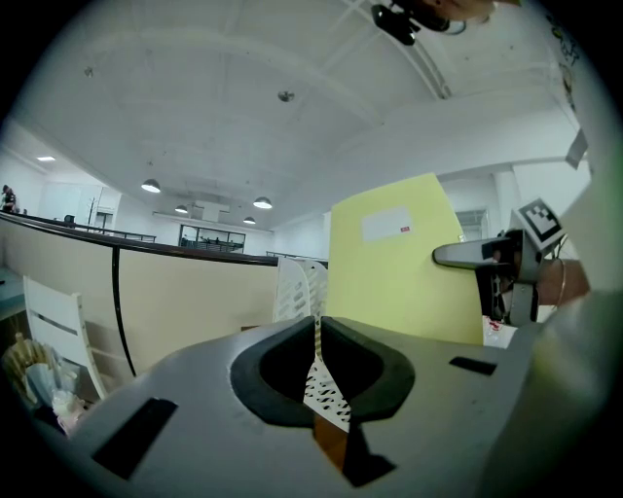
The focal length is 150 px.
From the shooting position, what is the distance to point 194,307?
0.413 meters

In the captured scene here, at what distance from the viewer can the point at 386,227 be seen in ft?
0.781

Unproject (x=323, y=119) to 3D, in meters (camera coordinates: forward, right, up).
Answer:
(2.253, 0.173, 2.416)

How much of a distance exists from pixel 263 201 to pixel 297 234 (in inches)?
67.23

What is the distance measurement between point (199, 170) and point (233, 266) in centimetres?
477.2

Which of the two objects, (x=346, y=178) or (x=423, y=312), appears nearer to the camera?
(x=423, y=312)

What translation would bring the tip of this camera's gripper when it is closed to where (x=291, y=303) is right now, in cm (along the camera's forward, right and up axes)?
(15.7, -5.2, -5.7)

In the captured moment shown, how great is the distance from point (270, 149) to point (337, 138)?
1564mm

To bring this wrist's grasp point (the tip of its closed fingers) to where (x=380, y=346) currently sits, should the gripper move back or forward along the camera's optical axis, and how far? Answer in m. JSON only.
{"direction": "back", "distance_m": 0.052}

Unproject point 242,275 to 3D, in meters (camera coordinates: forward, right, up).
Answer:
(0.514, -0.269, -0.110)

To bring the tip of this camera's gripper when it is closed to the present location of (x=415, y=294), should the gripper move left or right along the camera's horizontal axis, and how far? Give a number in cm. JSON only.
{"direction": "right", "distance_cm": 12.9}

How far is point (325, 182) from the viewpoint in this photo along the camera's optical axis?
3.434 metres

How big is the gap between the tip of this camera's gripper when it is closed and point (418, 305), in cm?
14.3

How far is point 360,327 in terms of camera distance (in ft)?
0.278

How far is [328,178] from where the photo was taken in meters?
3.355

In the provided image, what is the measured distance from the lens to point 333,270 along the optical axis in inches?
10.79

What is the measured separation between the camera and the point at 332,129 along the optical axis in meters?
2.500

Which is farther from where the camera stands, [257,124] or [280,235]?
[280,235]

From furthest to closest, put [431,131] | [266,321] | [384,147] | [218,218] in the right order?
1. [218,218]
2. [384,147]
3. [431,131]
4. [266,321]

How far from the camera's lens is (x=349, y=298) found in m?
0.232

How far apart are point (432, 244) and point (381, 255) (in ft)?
0.264

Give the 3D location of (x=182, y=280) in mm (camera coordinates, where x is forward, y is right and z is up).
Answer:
(396, -452, -117)

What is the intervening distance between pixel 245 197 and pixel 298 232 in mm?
2489

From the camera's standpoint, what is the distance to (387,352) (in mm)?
53

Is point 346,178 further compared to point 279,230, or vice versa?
point 279,230

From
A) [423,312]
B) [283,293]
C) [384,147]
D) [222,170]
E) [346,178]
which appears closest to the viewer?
[423,312]

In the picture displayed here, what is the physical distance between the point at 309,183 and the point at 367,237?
411.6cm
